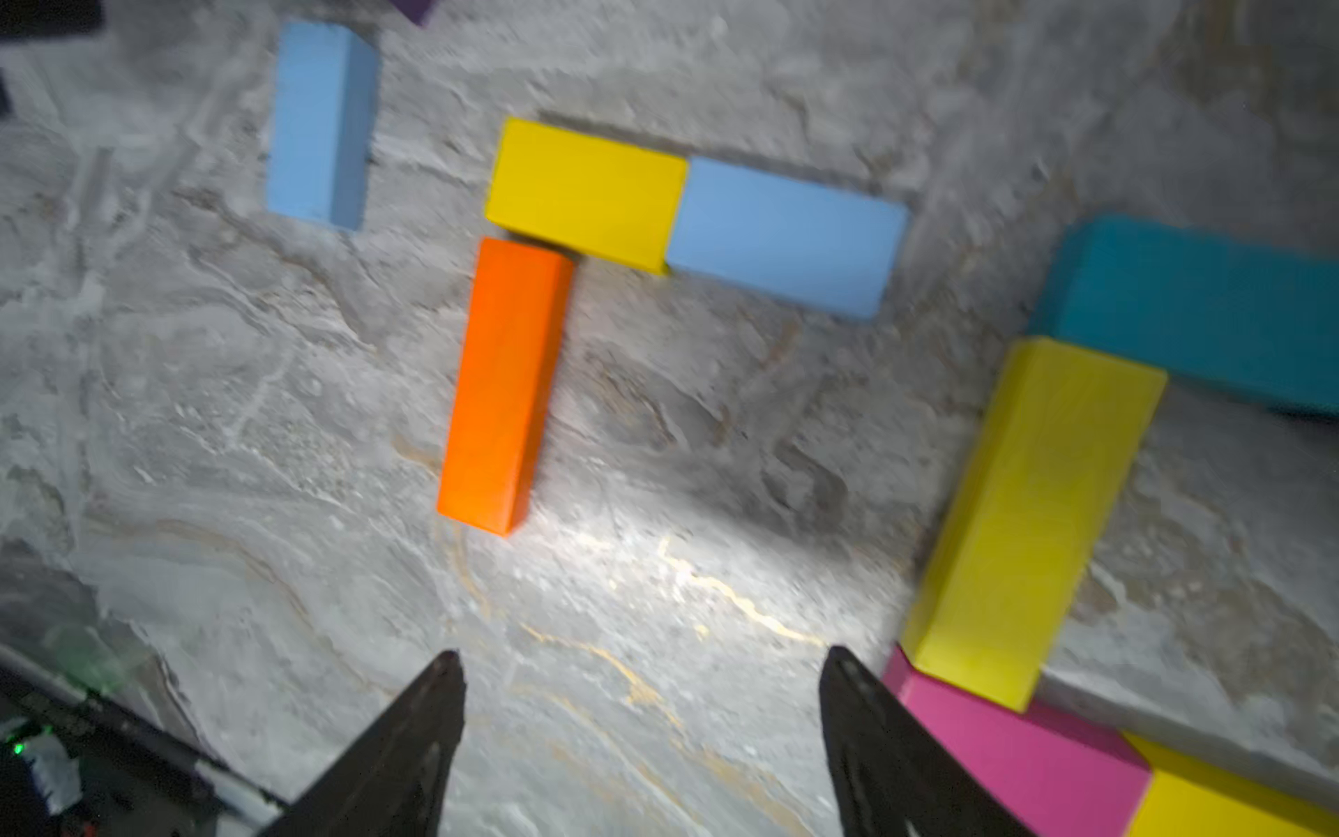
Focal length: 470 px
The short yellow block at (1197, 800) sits 11.9cm from the camera.
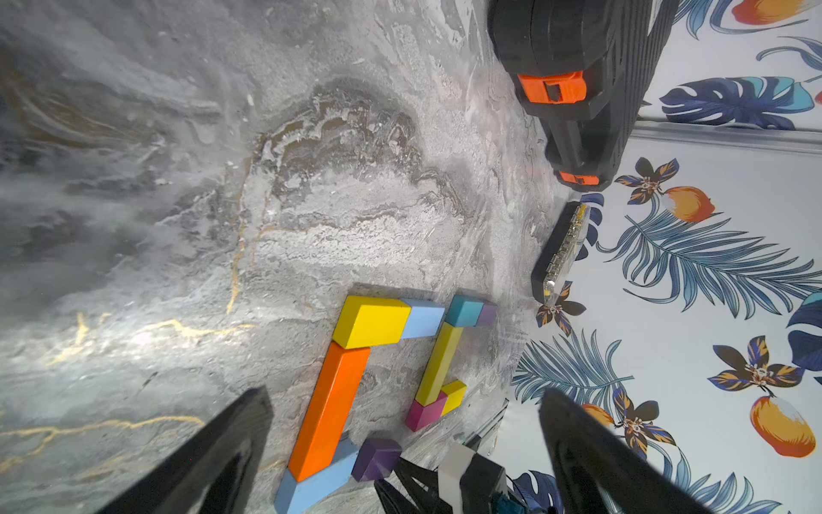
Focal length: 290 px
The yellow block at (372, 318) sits 19.7cm from the camera.
